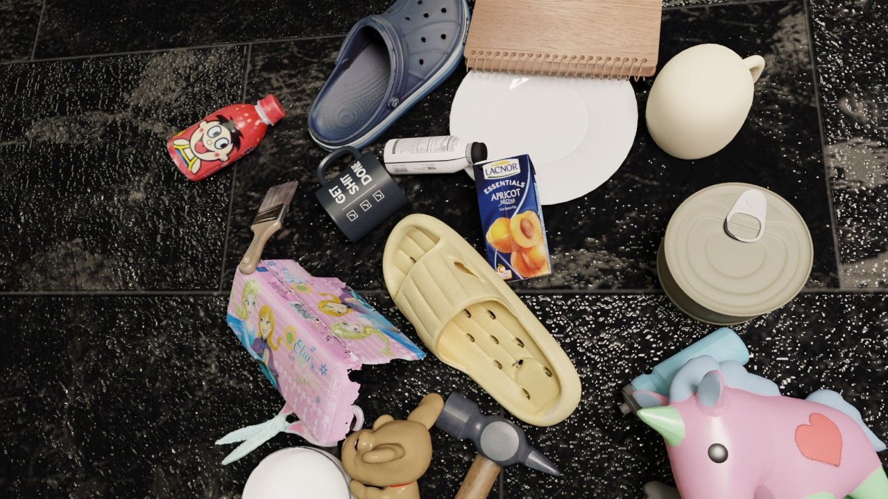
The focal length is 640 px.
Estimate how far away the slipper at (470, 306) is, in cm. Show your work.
Edges: (391, 230), (564, 420)
Physical size across the view ≈ 25.5 cm
Size in the image = √((564 − 391)² + (420 − 230)²) = 257 px
Depth = focal length × physical size / size in the image = 640 × 25.5 / 257 = 63.5 cm
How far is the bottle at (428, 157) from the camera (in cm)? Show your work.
Edges: (383, 156), (487, 152)
Physical size across the view ≈ 11.6 cm
Size in the image = √((487 − 383)² + (156 − 152)²) = 104 px
Depth = focal length × physical size / size in the image = 640 × 11.6 / 104 = 71.4 cm
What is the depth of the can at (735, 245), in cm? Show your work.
Edges: (657, 254), (813, 254)
Physical size across the view ≈ 15.2 cm
Size in the image = 813 − 657 = 156 px
Depth = focal length × physical size / size in the image = 640 × 15.2 / 156 = 62.4 cm
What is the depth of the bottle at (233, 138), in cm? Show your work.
Edges: (175, 164), (279, 102)
Physical size across the view ≈ 14.6 cm
Size in the image = √((279 − 175)² + (164 − 102)²) = 121 px
Depth = focal length × physical size / size in the image = 640 × 14.6 / 121 = 77.2 cm
